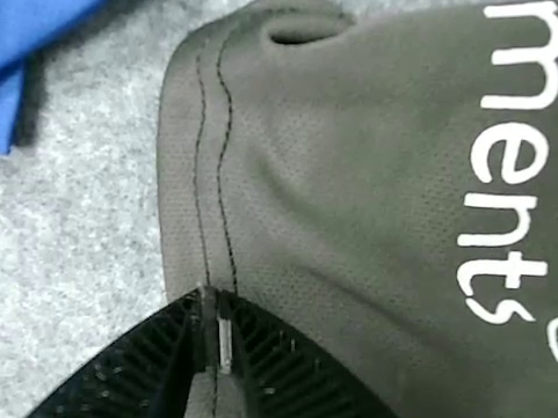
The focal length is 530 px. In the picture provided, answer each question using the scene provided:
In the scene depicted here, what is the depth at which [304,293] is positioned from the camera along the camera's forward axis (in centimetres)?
13.6

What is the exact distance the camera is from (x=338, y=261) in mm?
140

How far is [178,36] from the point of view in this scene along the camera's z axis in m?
0.139

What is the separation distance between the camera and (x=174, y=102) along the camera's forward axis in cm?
14.2

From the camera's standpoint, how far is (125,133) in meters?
0.141

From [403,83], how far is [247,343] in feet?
0.256

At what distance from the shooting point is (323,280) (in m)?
0.137

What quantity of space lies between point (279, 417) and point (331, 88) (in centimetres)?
8.5

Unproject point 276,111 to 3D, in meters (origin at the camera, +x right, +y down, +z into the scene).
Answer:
(-0.001, -0.026, 0.141)

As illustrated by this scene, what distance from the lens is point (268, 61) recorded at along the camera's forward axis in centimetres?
13.9

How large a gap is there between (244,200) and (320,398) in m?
0.063

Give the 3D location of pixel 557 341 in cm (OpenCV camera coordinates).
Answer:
(7.2, 3.4, 14.3)

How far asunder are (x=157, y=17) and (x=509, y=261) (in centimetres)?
11.2

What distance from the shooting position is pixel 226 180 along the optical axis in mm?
141

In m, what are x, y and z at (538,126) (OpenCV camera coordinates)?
(0.066, -0.021, 0.142)

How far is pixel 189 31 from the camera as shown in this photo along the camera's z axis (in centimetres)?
14.0

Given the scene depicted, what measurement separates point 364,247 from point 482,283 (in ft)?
0.101

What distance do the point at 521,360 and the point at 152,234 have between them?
0.103m
